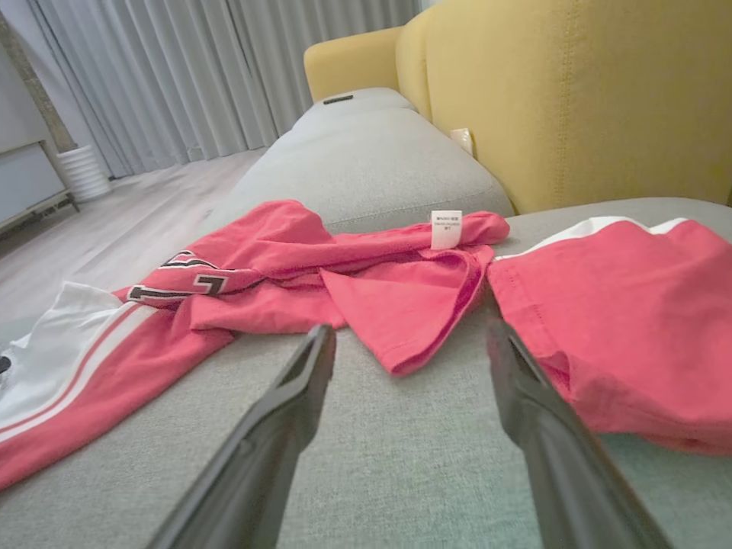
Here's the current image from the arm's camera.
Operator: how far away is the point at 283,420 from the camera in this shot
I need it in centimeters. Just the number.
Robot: 7.6
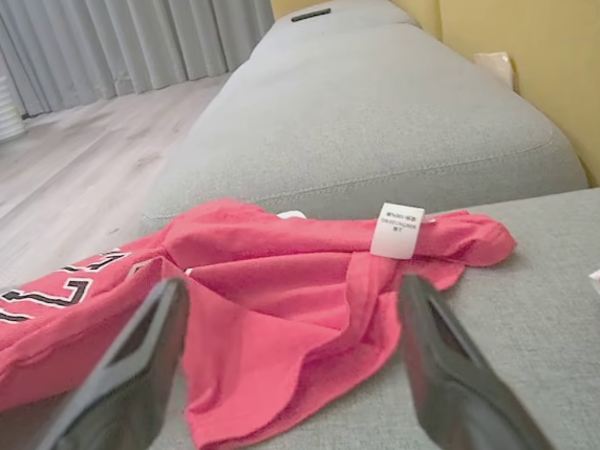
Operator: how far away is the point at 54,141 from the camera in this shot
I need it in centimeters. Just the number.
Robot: 287.5
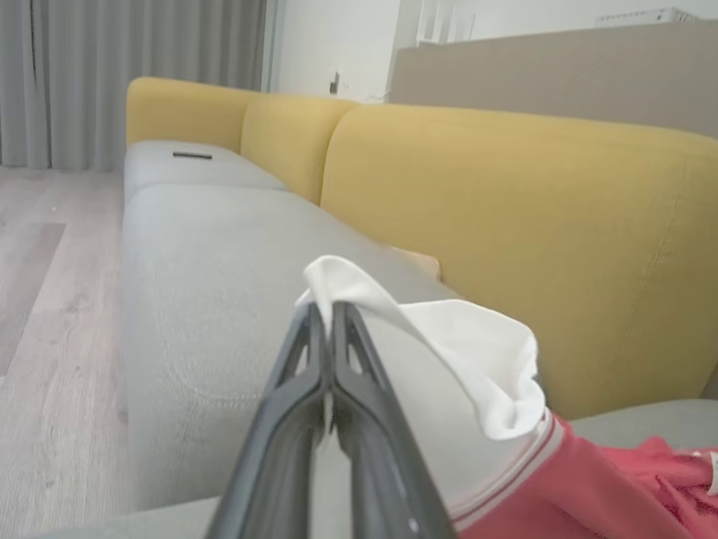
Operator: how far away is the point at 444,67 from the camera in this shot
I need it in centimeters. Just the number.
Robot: 146.6
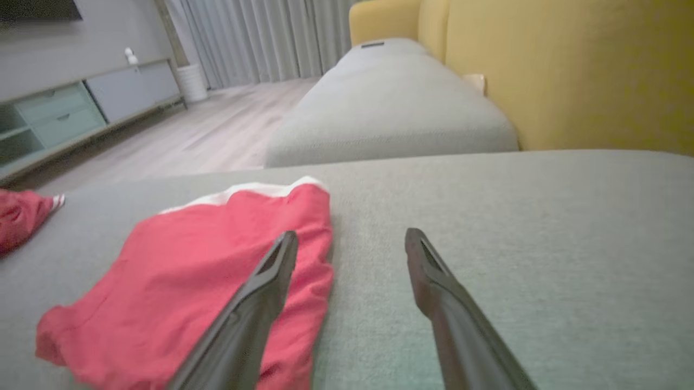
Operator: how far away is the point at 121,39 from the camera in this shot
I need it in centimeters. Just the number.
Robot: 232.8
